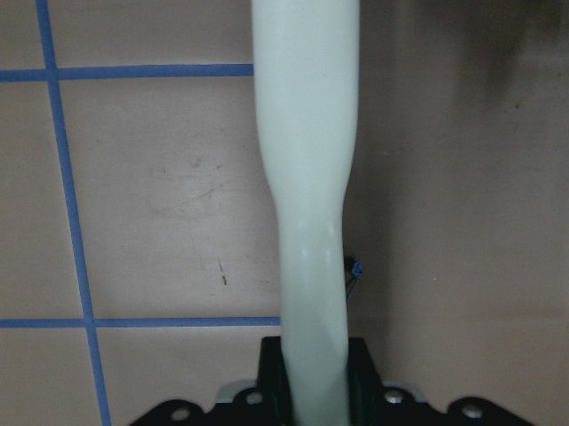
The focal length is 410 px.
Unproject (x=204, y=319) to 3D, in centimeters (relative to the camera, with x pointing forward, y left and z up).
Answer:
(41.4, 8.3, -10.5)

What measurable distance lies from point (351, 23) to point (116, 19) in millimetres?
276

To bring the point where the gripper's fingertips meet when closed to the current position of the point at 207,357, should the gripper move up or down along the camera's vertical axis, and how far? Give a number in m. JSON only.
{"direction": "down", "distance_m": 0.090}

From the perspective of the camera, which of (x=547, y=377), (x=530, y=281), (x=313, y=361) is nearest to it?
(x=313, y=361)

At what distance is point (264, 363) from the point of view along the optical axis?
0.444 ft

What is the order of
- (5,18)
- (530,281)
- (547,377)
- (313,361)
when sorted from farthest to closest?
(547,377)
(530,281)
(5,18)
(313,361)

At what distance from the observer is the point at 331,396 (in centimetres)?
14.1

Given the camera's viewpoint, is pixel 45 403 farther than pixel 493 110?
Yes

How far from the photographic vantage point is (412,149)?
368 mm

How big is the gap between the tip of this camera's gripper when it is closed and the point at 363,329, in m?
0.270

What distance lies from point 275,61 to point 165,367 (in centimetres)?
37.8

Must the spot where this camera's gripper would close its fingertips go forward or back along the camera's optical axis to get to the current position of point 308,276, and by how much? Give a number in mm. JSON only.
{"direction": "back", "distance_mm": 19}

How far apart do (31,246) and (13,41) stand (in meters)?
0.185

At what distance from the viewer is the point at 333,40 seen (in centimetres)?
14.1

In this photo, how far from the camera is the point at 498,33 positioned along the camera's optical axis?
13.49 inches

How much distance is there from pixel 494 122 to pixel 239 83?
225 mm

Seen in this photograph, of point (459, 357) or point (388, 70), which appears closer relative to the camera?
point (388, 70)

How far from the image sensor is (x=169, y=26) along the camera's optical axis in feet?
1.130

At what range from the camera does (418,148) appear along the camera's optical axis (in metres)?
0.368

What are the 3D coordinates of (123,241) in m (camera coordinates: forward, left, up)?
(0.394, 0.156, -0.026)

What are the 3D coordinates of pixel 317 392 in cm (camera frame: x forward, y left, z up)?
(14.0, -1.1, -6.1)

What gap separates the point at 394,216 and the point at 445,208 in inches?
1.88

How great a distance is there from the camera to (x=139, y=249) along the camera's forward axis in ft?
1.299

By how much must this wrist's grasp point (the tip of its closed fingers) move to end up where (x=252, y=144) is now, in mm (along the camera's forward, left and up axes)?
(209, 44, 121)

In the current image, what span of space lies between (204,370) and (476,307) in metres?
0.282

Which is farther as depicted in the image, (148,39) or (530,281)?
(530,281)

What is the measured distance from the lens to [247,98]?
1.177 feet
